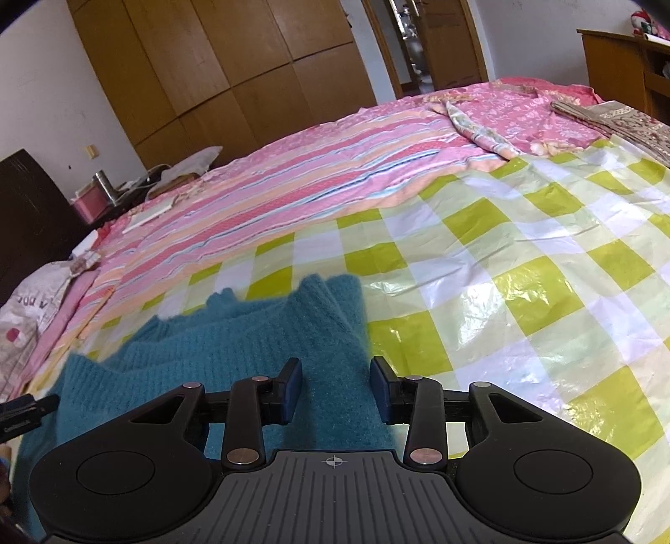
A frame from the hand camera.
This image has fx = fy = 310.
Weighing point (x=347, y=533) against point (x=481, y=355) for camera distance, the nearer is point (x=347, y=533).
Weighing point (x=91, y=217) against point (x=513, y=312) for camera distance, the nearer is point (x=513, y=312).
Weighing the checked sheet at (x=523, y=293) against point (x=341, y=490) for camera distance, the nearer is point (x=341, y=490).
